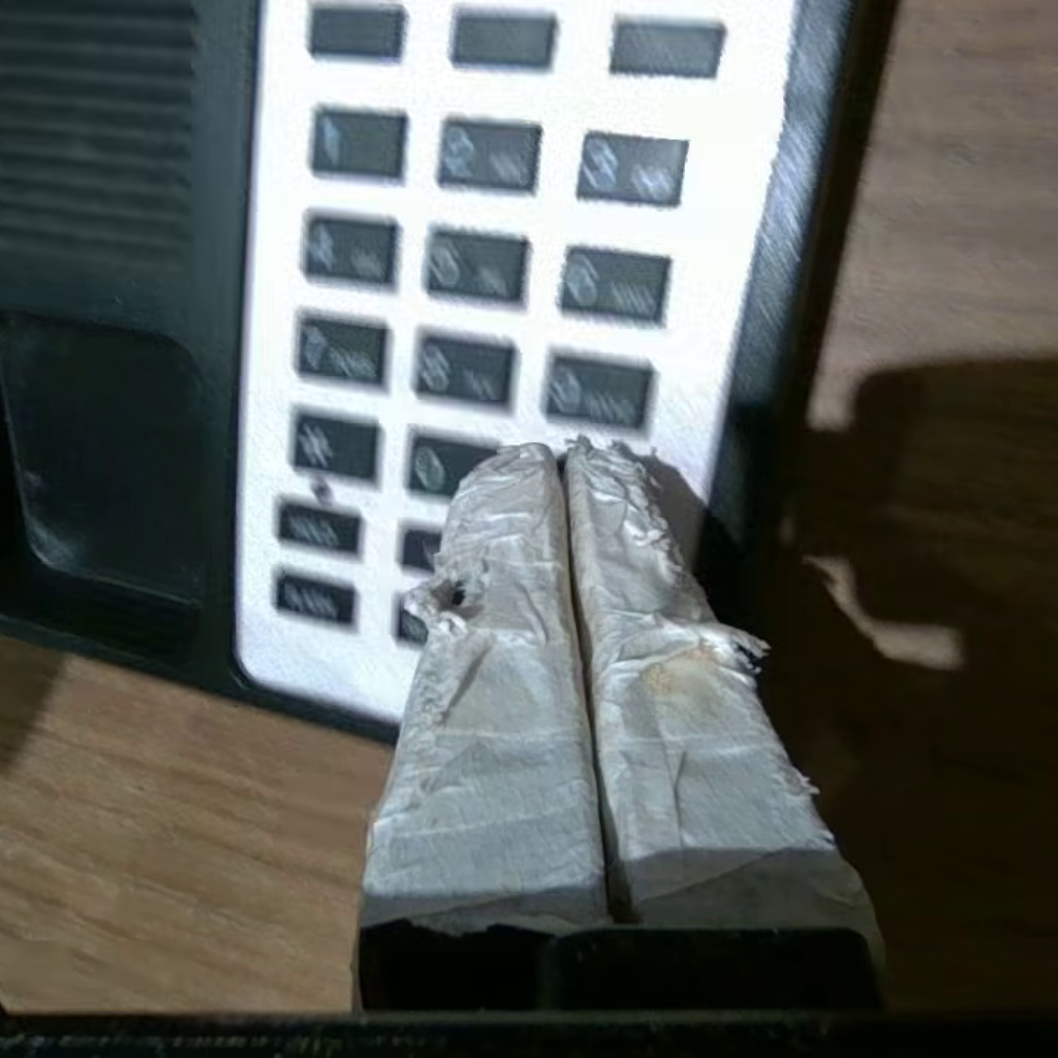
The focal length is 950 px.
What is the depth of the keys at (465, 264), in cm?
13.7
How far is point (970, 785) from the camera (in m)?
0.160
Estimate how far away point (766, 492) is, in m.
0.131
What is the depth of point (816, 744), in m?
0.167
